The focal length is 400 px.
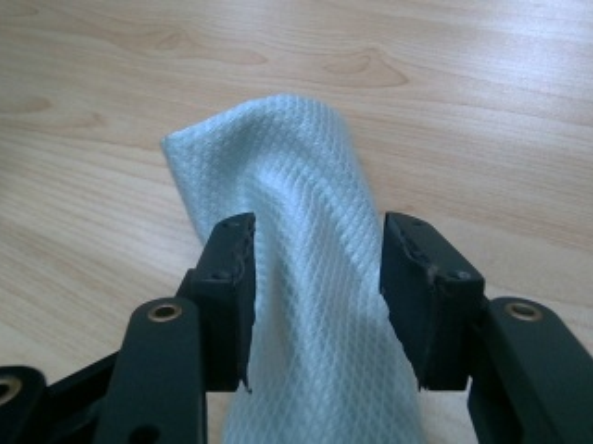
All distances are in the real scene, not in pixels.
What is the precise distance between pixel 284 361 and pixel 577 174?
0.123 meters

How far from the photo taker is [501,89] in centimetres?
16.4

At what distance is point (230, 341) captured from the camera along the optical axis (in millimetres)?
72

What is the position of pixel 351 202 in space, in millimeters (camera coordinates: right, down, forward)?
(15, -6, 115)

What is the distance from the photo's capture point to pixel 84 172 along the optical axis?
0.172 m

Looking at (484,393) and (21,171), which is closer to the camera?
(484,393)

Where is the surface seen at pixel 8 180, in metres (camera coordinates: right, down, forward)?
(-0.129, -0.019, 0.175)

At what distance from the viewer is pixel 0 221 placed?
0.543ft

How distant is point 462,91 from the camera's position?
0.541 feet

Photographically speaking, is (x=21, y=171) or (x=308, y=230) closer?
(x=308, y=230)

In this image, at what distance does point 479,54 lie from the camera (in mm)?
174

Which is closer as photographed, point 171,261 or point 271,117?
point 271,117

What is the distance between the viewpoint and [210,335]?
0.238ft

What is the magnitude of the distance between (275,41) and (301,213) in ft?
0.403

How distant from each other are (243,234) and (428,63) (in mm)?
132

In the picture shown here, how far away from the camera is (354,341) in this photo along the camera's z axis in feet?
0.306

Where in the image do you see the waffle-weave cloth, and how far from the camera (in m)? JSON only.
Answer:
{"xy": [302, 185], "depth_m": 0.116}
